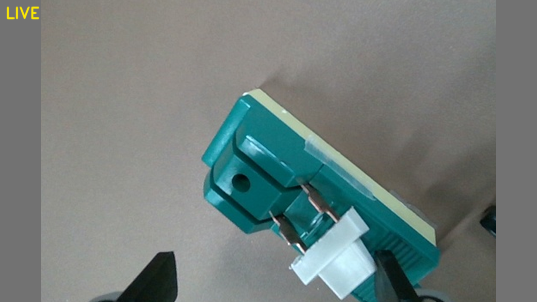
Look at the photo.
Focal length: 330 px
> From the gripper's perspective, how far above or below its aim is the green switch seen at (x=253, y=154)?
up: 5.4 cm
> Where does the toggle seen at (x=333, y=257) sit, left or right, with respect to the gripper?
right
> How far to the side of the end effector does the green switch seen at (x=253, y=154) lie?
left: 0.8 cm
